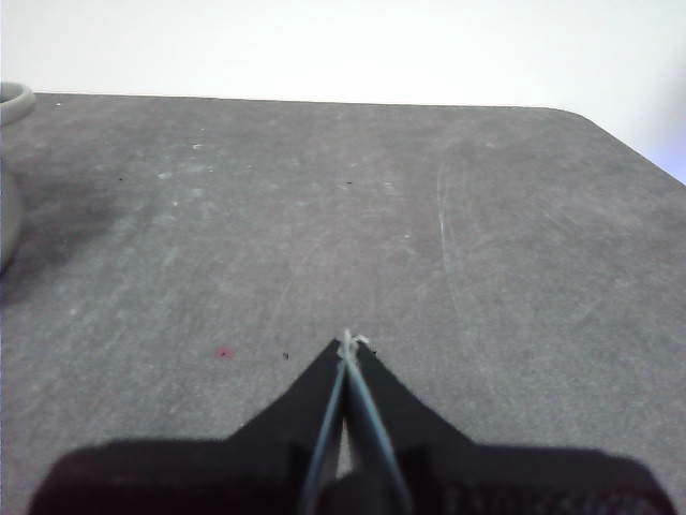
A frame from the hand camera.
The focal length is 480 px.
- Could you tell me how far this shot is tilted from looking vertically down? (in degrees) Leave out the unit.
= 56
